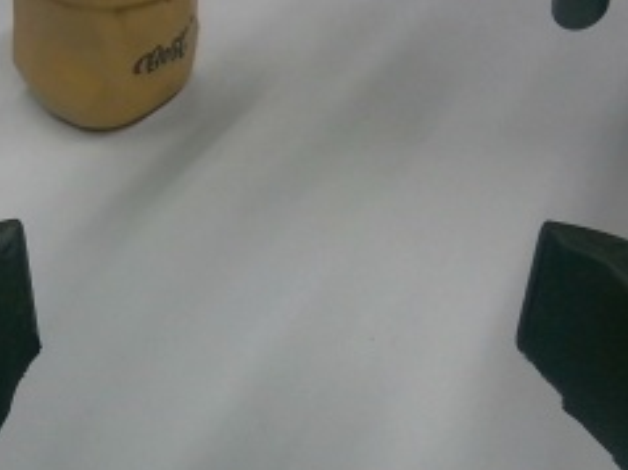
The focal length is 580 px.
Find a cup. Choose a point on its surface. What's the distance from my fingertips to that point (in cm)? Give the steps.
Where the fingertips would meet: at (288, 282), depth: about 11.2 cm
Cup: at (104, 43), depth: about 22.5 cm
Forward = object depth - fingertip depth = 22.5 - 11.2 = 11.3 cm
Right of the fingertips: about -6.2 cm
Down from the fingertips: about -9.2 cm
Total distance = sqrt(forward^2 + right^2 + down^2) = sqrt(11.3^2 + (-6.2)^2 + (-9.2)^2) = 15.8 cm
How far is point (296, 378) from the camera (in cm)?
20.5
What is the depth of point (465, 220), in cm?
25.7
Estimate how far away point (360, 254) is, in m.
0.240
